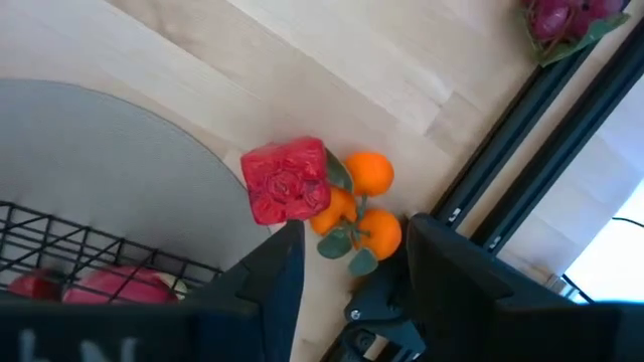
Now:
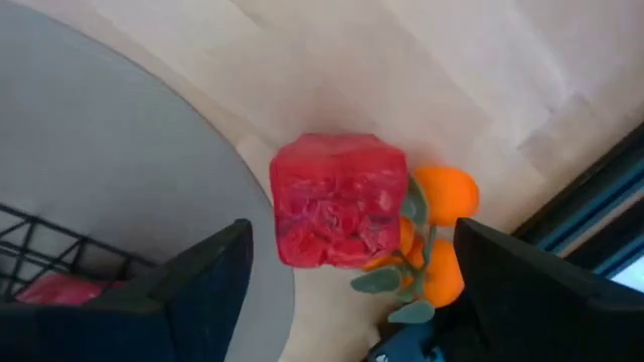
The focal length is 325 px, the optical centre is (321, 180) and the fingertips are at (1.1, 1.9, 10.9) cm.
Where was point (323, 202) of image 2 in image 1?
[275, 177]
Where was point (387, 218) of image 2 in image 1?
[316, 180]
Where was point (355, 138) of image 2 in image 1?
[300, 140]
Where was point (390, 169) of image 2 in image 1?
[313, 149]
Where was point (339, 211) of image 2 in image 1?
[286, 181]
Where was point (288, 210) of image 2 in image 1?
[254, 185]
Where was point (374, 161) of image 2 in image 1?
[303, 147]
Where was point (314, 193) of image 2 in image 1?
[268, 171]
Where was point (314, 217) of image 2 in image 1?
[272, 188]
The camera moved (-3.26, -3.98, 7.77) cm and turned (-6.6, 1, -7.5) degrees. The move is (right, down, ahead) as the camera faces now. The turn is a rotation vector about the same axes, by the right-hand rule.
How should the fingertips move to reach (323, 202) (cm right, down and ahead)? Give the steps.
In image 1: (275, 177)
Lens distortion: small
With the camera's turn undone = (275, 177) rotated by (6.6, -1, 7.5) degrees = (272, 133)
Shift in y = 133 − 202 = -69 px
Pixels from centre = 133 − 180 = -47 px
Depth = (focal length × move down − pixels from centre × move ahead) / shift = (325 × (-3.98) − (-47) × 7.77) / (-69) = (-1293.5 − (-365.19)) / (-69) = -928.31 / (-69) = 13.5 cm
Right of the camera = (x − centre x) × depth / focal length = (323 − 321) × 13.5 / 325 = 0.1 cm
Down from the camera = (y − centre y) × depth / focal length = (202 − 180) × 13.5 / 325 = 0.9 cm
Offset = (right, down, depth) − fingertips = (0.1, 0.9, 13.5) − (1.1, 1.9, 10.9) = (-1.0, -1.0, 2.6) cm
If I closed now, would that point be between the fingertips? no
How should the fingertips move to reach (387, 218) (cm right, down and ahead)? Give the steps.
In image 1: (316, 180)
Lens distortion: small
With the camera's turn undone = (316, 180) rotated by (6.6, -1, 7.5) degrees = (313, 141)
Shift in y = 141 − 218 = -77 px
Pixels from centre = 141 − 180 = -39 px
Depth = (focal length × move down − pixels from centre × move ahead) / shift = (325 × (-3.98) − (-39) × 7.77) / (-77) = (-1293.5 − (-303.03)) / (-77) = -990.47 / (-77) = 12.9 cm
Right of the camera = (x − centre x) × depth / focal length = (387 − 321) × 12.9 / 325 = 2.6 cm
Down from the camera = (y − centre y) × depth / focal length = (218 − 180) × 12.9 / 325 = 1.5 cm
Offset = (right, down, depth) − fingertips = (2.6, 1.5, 12.9) − (1.1, 1.9, 10.9) = (1.5, -0.4, 2.0) cm
If I closed now, would that point be between the fingertips? no
